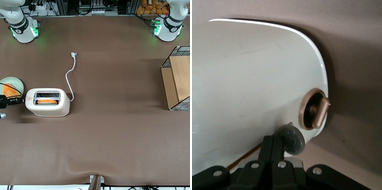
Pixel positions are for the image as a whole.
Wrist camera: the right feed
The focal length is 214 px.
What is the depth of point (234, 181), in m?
0.100
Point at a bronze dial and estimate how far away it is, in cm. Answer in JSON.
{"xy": [315, 109], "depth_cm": 19.4}
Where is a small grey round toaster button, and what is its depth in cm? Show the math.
Position in the image: (292, 139)
Edges: (282, 125), (300, 152)
Apparent size = sqrt((300 - 282)^2 + (152 - 125)^2) = 32 px
Real size: about 2.3 cm
Distance from the camera = focal length * real size / apparent size = 214 * 2.3 / 32 = 15.4 cm
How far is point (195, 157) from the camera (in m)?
0.125
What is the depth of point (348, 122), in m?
0.229
